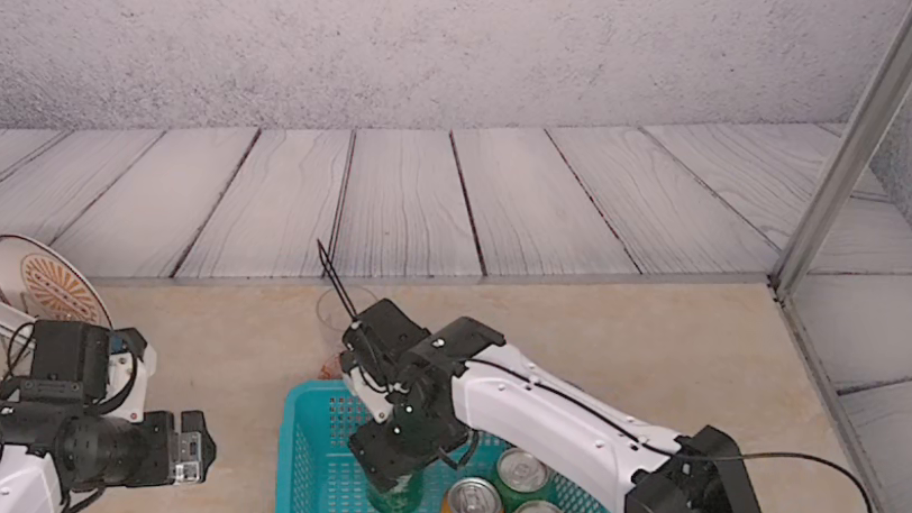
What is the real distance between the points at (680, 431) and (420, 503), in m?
0.452
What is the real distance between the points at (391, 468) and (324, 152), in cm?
45.6
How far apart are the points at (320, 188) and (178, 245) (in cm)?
23.4
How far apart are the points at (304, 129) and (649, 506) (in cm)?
69.9
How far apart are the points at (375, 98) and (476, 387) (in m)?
0.507
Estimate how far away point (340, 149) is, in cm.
109.8
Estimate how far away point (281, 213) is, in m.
1.179
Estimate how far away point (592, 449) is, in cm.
59.4
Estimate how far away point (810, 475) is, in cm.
103.2
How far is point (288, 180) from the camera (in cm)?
112.7
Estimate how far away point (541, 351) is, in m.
1.135
